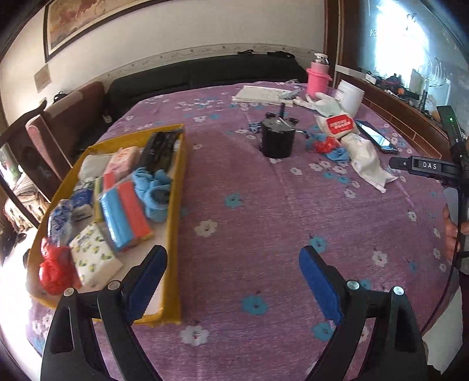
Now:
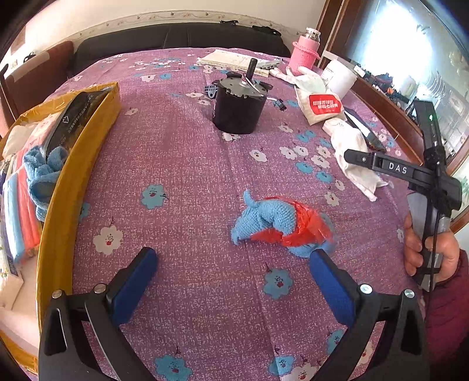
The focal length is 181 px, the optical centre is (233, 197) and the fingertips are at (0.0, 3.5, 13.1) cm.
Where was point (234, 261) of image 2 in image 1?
[290, 232]
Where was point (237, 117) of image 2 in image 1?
[278, 147]
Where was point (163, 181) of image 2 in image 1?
[237, 191]
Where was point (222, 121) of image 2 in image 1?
[268, 150]
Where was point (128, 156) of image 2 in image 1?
[207, 177]
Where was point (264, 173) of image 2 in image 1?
[301, 182]
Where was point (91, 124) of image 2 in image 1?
[180, 156]
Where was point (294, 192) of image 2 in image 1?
[323, 192]
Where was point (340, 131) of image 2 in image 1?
[354, 144]
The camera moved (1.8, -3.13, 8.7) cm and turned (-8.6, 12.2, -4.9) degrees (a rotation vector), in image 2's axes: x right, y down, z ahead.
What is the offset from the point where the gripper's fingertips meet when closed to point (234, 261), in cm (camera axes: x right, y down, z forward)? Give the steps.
Match in image 1: (290, 232)
Lens distortion: small
Corrected for the turn = (290, 232) rotated by (8.6, -12.2, 4.9) degrees = (247, 206)
Shift in y = 206 - 261 = -55 px
Pixels from centre = 206 - 197 = 9 px
Depth = (focal length * move down - pixels from centre * move ahead) / shift = (181 * (-3.13) - 9 * 8.7) / (-55) = (-566.53 - 78.3) / (-55) = -644.83 / (-55) = 11.7 cm
Right of the camera ~ 0.1 cm
Down from the camera ~ 4.4 cm
From the fingertips = (right, down, depth) - fingertips = (0.1, 4.4, 11.7) - (0.0, 3.5, 13.1) = (0.1, 0.9, -1.4) cm
Between the fingers? yes
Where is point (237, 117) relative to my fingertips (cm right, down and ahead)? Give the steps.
Match in image 1: (278, 147)
Lens distortion: small
Corrected for the turn = (278, 147) rotated by (8.6, -12.2, 4.9) degrees = (245, 121)
Shift in x = 245 - 237 = 8 px, too small to triangulate
Estimated depth ~ 18.6 cm
Right of the camera ~ 0.5 cm
Down from the camera ~ -8.8 cm
From the fingertips = (right, down, depth) - fingertips = (0.5, -8.8, 18.6) - (0.0, 3.5, 13.1) = (0.5, -12.3, 5.5) cm
Between the fingers? no
